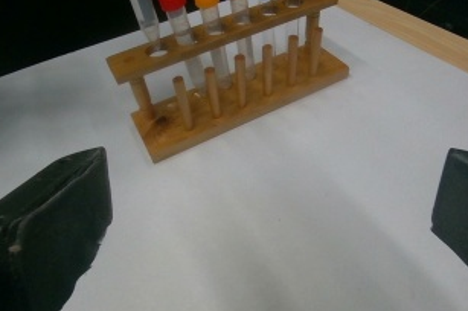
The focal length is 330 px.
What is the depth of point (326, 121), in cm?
34.1
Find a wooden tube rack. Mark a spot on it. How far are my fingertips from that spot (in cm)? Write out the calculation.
Where the fingertips would meet: pixel (263, 160), depth: about 11.2 cm
Wooden tube rack: pixel (177, 122), depth: about 33.5 cm
Ahead = object depth - fingertip depth = 33.5 - 11.2 = 22.3 cm
Right of the fingertips: about -6.9 cm
Down from the fingertips: about -2.5 cm
Total distance = sqrt(ahead^2 + right^2 + down^2) = sqrt(22.3^2 + (-6.9)^2 + (-2.5)^2) = 23.5 cm
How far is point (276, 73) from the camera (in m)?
0.375
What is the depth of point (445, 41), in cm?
45.3
